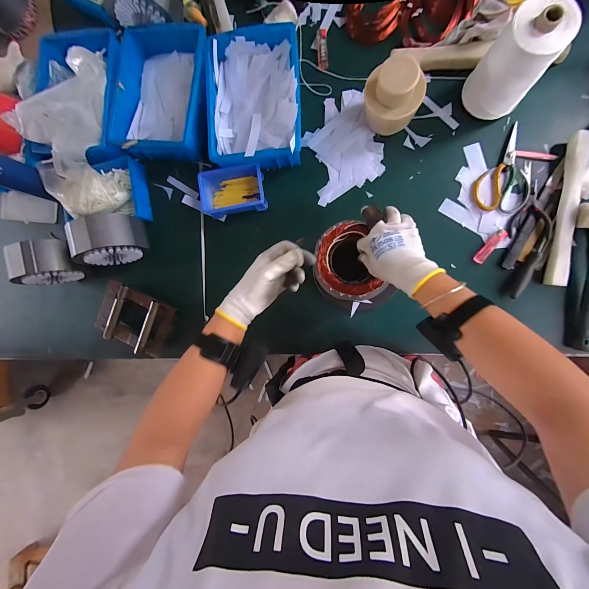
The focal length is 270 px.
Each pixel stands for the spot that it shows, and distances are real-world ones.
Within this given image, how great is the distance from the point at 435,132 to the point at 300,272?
46.8 cm

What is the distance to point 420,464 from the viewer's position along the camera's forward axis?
0.648 feet

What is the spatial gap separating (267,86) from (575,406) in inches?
28.97

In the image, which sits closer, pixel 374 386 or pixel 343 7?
pixel 374 386

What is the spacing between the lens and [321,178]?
630mm

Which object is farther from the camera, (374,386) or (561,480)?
(374,386)

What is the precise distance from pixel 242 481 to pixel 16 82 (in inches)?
40.95

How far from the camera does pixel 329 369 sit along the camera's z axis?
1.322 ft

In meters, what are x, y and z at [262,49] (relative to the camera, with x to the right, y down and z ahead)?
(-0.072, -0.544, 0.600)

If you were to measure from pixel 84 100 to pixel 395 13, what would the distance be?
0.71 m

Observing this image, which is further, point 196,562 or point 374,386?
point 374,386

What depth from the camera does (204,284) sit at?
0.67 metres

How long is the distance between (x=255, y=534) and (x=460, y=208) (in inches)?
25.89

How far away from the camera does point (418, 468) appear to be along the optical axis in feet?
0.64

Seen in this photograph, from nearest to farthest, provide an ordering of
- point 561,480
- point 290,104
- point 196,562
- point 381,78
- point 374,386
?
point 196,562 → point 561,480 → point 374,386 → point 381,78 → point 290,104

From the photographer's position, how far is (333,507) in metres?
0.18

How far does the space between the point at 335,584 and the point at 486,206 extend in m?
0.67

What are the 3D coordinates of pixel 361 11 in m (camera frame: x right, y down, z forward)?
(0.152, -0.643, 0.613)

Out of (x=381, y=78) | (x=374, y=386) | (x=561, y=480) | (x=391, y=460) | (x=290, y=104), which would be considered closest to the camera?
(x=391, y=460)

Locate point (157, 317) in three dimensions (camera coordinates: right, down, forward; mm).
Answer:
(-329, 55, 648)

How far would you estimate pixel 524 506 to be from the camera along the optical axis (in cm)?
18.1

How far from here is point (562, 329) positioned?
0.57 metres

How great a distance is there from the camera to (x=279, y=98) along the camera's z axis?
0.58 m
